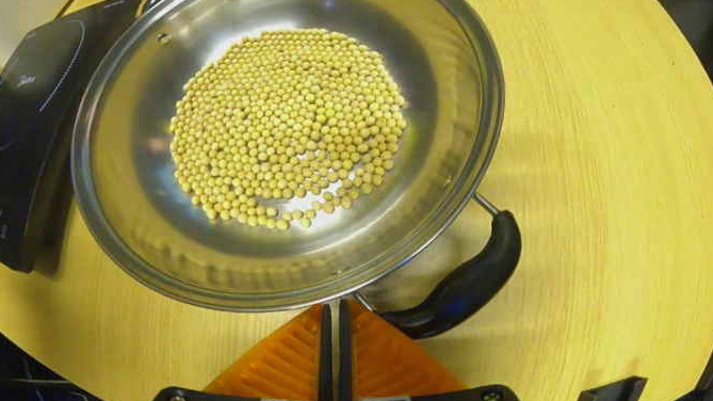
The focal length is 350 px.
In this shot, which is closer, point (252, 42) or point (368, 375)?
point (368, 375)

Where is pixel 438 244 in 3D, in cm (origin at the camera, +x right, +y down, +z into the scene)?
(5.0, 3.1, 20.4)

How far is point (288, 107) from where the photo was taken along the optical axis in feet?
0.70

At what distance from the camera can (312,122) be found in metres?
0.21

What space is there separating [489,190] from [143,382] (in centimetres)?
30.1

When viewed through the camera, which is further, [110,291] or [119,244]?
[110,291]

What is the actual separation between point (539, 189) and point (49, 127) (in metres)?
0.41

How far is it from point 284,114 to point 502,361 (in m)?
0.23

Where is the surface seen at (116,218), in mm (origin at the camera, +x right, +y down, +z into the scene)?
(-138, 15, 164)

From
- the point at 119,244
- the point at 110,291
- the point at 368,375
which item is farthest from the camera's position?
the point at 110,291

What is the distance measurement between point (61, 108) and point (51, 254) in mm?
161

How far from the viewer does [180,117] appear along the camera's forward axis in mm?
221

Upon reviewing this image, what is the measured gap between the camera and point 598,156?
0.21 m

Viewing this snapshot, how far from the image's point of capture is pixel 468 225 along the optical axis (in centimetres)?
20.6

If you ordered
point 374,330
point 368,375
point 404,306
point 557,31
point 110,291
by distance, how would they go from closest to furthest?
point 368,375 < point 374,330 < point 404,306 < point 110,291 < point 557,31

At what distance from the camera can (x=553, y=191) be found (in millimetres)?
206

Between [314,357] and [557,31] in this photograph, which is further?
[557,31]

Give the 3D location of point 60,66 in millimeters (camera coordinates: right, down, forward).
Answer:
(-312, -151, 232)

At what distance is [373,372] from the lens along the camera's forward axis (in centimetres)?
9.8

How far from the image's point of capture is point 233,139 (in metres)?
0.21

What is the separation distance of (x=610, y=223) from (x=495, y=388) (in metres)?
0.19

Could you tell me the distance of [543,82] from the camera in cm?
23.2

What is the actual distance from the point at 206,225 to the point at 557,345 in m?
0.24
